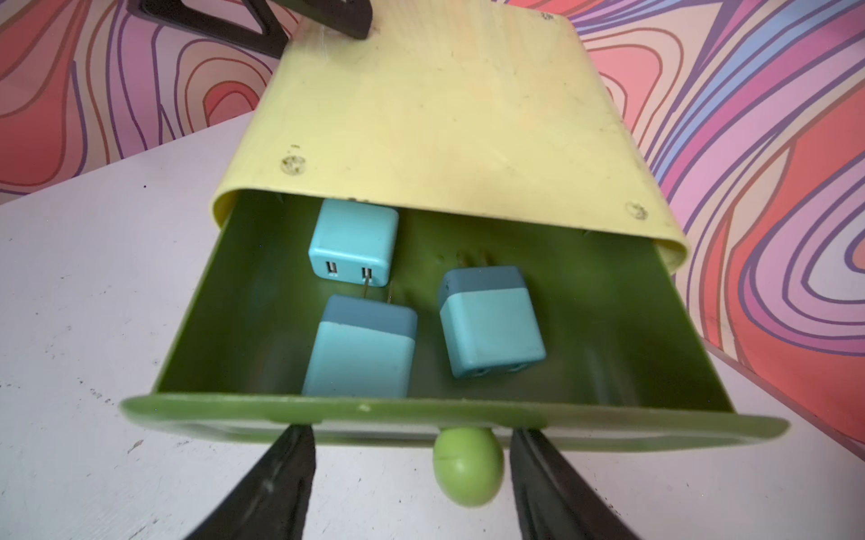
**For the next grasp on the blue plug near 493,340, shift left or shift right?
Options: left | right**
right

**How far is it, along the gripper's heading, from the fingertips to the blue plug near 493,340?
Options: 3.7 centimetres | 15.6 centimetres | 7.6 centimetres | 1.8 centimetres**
3.7 centimetres

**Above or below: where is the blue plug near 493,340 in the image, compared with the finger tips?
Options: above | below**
above

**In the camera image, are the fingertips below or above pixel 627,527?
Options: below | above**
above

